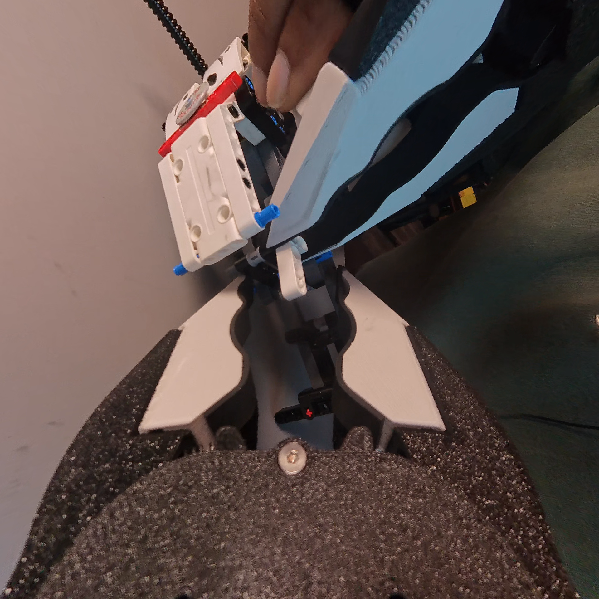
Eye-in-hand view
How far off is the partly built lego model at (x=210, y=181) from whoever took this picture in mm? Roughly is fine.
Answer: around 105 millimeters
How far off is the spot at (x=257, y=597) from whoever took this picture in mm? Roughly is fine.
Answer: around 36 millimeters
How far off is the spot at (x=382, y=294) from whoever took this picture in mm? Roughly is fine.
Answer: around 256 millimeters
How far off is the spot at (x=7, y=520) from whoever took this picture in mm? Roughly is fine.
Answer: around 79 millimeters
How far off is the spot at (x=376, y=399) from whoever took this picture in mm? Roughly is fine.
Answer: around 68 millimeters
How far off is the spot at (x=6, y=293) from whoever took this picture in mm? Roughly is fine.
Answer: around 90 millimeters
distance camera the spot at (x=392, y=256)
Report lengths in mm. Roughly is fine.
Answer: around 280 millimeters
How far do you reckon the partly built lego model at (x=210, y=181) is from the spot at (x=7, y=520) in mm? Roughly is fine.
Answer: around 133 millimeters
